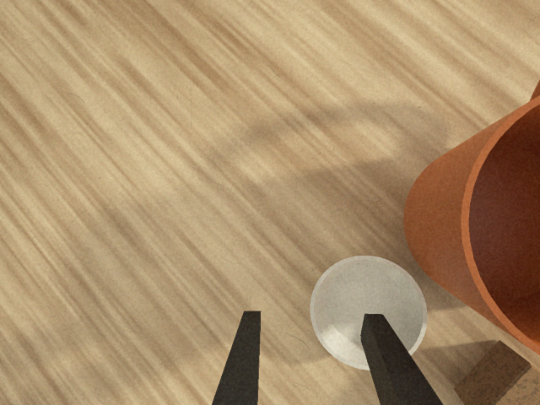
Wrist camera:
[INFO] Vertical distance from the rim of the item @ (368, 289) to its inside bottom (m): 0.013
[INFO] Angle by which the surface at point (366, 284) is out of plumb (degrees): 90
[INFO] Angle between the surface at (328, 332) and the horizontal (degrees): 68
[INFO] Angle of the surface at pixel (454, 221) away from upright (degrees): 0
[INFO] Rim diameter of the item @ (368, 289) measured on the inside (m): 0.047
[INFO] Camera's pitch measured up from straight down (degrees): 12
